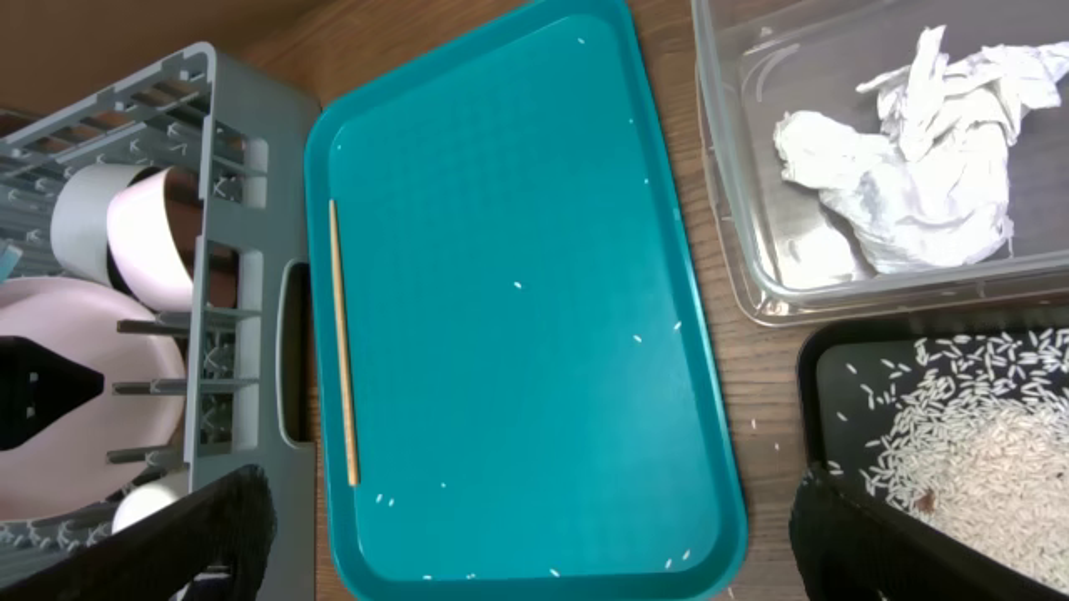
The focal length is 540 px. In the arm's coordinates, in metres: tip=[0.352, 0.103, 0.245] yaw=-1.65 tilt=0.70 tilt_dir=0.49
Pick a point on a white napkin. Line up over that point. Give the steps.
White napkin: pixel (914, 182)
Going straight down, the gripper lands at: (704, 416)
Error right in the image ≈ 0.106 m
Error up in the image ≈ 0.115 m
Image right, in the arm's axes = (cos(yaw), sin(yaw)) = (cos(-1.65), sin(-1.65)) = (-0.079, -0.997)
Image up, in the arm's axes = (-sin(yaw), cos(yaw)) = (0.997, -0.079)
Move = error right · image right + error up · image up = 0.106 · (-0.079, -0.997) + 0.115 · (0.997, -0.079) = (0.106, -0.115) m
Goal = tip + move = (0.352, 0.103) + (0.106, -0.115) = (0.458, -0.012) m
Distance to move = √(0.106² + (-0.115)²) = 0.156 m
Lined up already (within 0.02 m)? 0.156 ≥ 0.02, so no
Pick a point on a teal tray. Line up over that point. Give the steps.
Teal tray: pixel (547, 491)
Going straight down, the gripper lands at: (704, 416)
Error right in the image ≈ -0.102 m
Error up in the image ≈ -0.053 m
Image right, in the arm's axes = (cos(yaw), sin(yaw)) = (cos(-1.65), sin(-1.65)) = (-0.079, -0.997)
Image up, in the arm's axes = (-sin(yaw), cos(yaw)) = (0.997, -0.079)
Move = error right · image right + error up · image up = -0.102 · (-0.079, -0.997) + (-0.053) · (0.997, -0.079) = (-0.045, 0.106) m
Goal = tip + move = (0.352, 0.103) + (-0.045, 0.106) = (0.307, 0.209) m
Distance to move = √((-0.045)² + 0.106²) = 0.115 m
Lined up already (within 0.02 m)? 0.115 ≥ 0.02, so no
